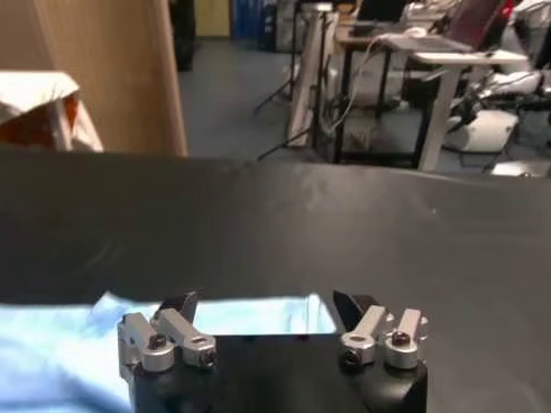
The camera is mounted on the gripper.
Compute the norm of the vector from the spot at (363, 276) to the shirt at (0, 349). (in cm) 31.4 cm
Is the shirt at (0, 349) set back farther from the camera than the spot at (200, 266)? nope
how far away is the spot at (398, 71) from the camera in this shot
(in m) 3.762 m
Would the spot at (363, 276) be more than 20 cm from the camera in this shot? yep
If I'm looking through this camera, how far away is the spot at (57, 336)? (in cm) 28.1 cm
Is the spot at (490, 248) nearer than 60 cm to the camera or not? yep
